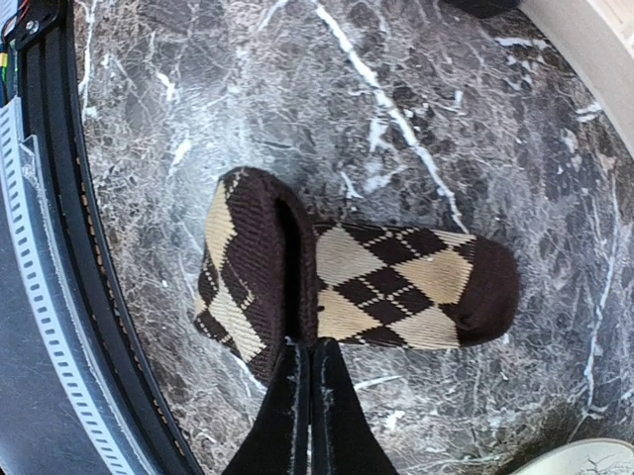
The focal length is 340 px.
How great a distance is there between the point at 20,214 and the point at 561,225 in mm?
428

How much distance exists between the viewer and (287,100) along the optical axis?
192 mm

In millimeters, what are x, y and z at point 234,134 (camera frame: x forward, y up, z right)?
(199, 64, -45)

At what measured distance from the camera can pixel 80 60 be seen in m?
0.209

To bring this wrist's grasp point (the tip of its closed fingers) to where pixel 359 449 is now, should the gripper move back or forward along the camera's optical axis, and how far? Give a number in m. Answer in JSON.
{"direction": "back", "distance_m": 0.037}

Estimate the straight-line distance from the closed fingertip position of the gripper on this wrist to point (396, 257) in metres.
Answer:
0.122

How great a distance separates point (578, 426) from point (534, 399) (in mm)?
68

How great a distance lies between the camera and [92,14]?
203mm

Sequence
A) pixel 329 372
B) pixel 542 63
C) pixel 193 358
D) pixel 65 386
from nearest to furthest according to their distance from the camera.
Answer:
pixel 329 372
pixel 542 63
pixel 193 358
pixel 65 386

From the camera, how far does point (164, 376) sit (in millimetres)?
232

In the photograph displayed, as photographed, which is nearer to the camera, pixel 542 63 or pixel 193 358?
pixel 542 63

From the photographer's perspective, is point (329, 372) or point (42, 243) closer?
point (329, 372)

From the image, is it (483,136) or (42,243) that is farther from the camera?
(42,243)

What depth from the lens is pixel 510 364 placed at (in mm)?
192

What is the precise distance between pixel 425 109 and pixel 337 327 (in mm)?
139

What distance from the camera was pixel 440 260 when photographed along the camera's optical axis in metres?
0.183

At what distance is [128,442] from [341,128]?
32.1cm

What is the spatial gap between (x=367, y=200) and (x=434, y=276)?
5.9cm

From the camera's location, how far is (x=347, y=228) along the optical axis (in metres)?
0.194

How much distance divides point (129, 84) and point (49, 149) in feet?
0.323

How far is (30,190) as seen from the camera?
0.227 meters

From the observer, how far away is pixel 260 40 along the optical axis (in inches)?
7.43

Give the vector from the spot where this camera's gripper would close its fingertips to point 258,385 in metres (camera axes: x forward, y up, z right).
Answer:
(0.139, -0.072, -0.035)

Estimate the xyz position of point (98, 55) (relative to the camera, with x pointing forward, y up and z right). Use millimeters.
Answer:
(206, 144, -164)

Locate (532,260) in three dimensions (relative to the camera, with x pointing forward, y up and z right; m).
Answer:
(0.182, -0.014, 0.142)

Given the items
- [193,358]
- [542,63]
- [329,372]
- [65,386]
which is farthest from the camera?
[65,386]

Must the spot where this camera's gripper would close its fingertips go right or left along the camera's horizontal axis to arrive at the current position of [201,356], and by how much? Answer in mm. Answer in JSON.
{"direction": "left", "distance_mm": 76}
